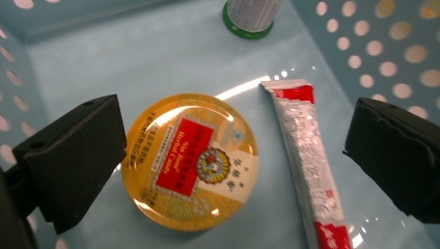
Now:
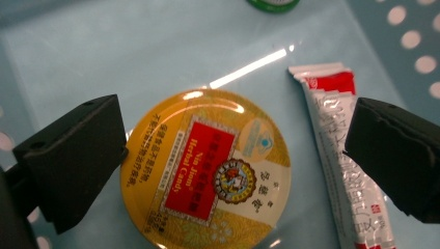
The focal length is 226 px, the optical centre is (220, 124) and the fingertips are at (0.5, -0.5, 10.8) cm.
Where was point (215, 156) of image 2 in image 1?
[198, 145]
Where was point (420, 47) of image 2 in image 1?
[361, 68]
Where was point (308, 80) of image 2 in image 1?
[276, 91]
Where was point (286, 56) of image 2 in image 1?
[261, 74]
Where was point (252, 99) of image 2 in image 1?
[229, 102]
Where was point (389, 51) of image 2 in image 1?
[341, 71]
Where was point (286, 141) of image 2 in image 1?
[255, 135]
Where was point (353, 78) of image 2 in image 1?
[312, 90]
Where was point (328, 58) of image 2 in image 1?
[294, 76]
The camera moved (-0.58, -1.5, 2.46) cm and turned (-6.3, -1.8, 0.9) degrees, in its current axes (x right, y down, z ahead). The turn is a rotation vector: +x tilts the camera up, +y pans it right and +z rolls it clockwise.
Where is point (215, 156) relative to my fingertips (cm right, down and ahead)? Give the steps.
Match in image 1: (198, 145)
Lens distortion: small
Corrected for the turn = (198, 145) rotated by (6.3, 1.8, -0.9) degrees = (205, 120)
Parallax in y = 120 - 156 = -36 px
Pixels from centre = 120 - 124 = -4 px
Depth = (focal length · move down - pixels from centre · move ahead) / parallax = (226 · (-1.5) - (-4) · 2.46) / (-36) = (-339 - (-9.84)) / (-36) = -329.16 / (-36) = 9.1 cm
Right of the camera = (x - centre x) · depth / focal length = (215 - 220) · 9.1 / 226 = -0.2 cm
Down from the camera = (y - centre y) · depth / focal length = (156 - 124) · 9.1 / 226 = 1.3 cm
From the fingertips = (right, down, depth) - fingertips = (-0.2, 1.3, 9.1) - (0.5, -0.5, 10.8) = (-0.7, 1.8, -1.7) cm
Between the fingers? maybe
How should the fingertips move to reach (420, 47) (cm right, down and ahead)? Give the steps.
Match in image 1: (361, 68)
Lens distortion: small
Corrected for the turn = (361, 68) rotated by (6.3, 1.8, -0.9) degrees = (375, 37)
Parallax in x = 375 - 420 = -45 px
Pixels from centre = 375 - 220 = 155 px
Depth = (focal length · move right - pixels from centre · move ahead) / parallax = (226 · (-0.58) - 155 · 2.46) / (-45) = (-131.08 - 381.3) / (-45) = -512.38 / (-45) = 11.4 cm
Right of the camera ≈ 10.2 cm
Down from the camera ≈ -4.0 cm
From the fingertips = (right, down, depth) - fingertips = (10.2, -4.0, 11.4) - (0.5, -0.5, 10.8) = (9.7, -3.5, 0.6) cm
Between the fingers? no
